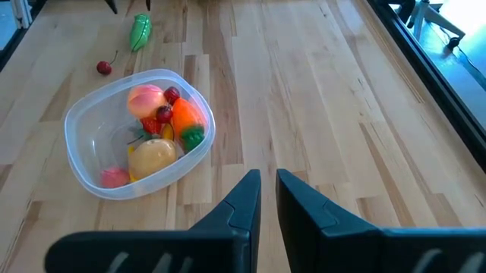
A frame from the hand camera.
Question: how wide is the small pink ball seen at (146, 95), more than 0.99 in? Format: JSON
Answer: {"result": true}

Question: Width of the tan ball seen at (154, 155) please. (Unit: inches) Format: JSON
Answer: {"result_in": 1.5}

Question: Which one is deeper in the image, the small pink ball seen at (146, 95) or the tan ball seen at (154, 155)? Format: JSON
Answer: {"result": "small pink ball"}

